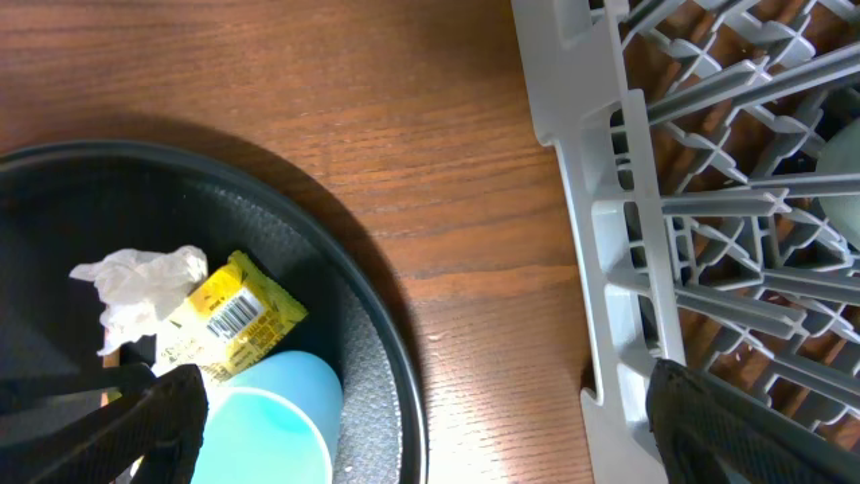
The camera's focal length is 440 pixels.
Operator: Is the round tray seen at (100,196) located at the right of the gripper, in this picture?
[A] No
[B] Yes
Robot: [A] No
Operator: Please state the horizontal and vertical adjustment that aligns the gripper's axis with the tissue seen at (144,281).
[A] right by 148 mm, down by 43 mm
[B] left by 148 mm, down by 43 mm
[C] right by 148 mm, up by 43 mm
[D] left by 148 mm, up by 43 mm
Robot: [B] left by 148 mm, down by 43 mm
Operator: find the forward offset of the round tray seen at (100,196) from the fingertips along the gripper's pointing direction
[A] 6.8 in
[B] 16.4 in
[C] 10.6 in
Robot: [A] 6.8 in
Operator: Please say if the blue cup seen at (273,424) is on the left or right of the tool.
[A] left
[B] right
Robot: [A] left
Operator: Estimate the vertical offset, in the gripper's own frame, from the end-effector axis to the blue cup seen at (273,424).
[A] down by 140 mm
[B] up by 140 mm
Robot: [A] down by 140 mm
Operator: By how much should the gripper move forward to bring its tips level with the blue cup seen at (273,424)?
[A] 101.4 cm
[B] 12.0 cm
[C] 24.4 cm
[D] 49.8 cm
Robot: [B] 12.0 cm
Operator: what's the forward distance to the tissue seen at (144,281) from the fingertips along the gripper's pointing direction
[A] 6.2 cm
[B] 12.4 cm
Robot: [B] 12.4 cm
